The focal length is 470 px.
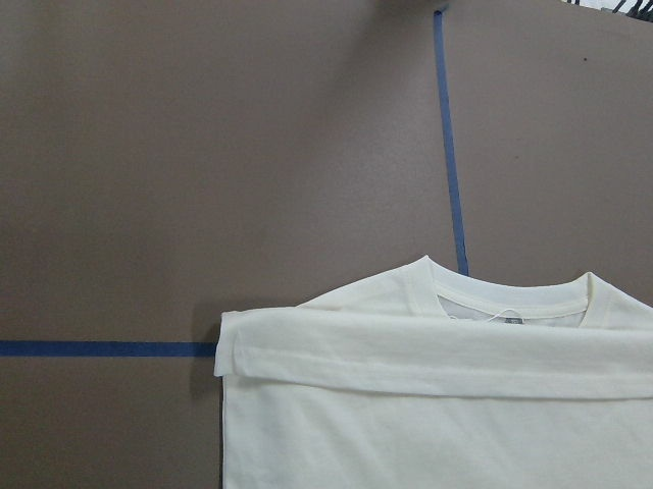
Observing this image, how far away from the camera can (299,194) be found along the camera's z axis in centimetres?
38.9

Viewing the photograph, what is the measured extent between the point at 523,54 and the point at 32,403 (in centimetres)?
54.4

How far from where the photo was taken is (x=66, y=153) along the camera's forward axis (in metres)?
0.35

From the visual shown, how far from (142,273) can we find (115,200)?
0.06 metres

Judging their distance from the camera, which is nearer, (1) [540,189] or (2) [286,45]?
(2) [286,45]

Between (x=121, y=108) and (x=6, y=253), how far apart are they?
136 mm

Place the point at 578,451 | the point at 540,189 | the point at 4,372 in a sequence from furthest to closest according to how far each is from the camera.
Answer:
the point at 540,189
the point at 578,451
the point at 4,372

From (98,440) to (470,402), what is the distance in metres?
0.27

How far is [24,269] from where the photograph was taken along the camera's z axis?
1.046 ft

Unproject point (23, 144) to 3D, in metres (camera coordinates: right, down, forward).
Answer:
(-0.220, -0.075, 0.343)

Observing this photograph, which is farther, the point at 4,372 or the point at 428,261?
the point at 428,261

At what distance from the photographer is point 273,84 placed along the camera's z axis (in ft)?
1.36

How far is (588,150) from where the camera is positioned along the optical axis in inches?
19.42

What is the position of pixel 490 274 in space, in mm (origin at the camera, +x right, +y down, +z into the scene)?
(143, 24, 416)

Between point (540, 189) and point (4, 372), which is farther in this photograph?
point (540, 189)

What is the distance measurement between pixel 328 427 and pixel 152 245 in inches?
7.21

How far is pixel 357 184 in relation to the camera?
15.99 inches

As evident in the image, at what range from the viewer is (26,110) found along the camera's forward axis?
13.79 inches

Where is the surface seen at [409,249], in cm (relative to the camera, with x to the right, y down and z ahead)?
(7.0, 0.1, 40.2)

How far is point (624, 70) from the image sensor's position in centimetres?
54.5

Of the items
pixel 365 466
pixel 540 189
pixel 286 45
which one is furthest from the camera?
pixel 540 189

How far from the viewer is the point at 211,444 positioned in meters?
0.32

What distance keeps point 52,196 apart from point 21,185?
0.070ft
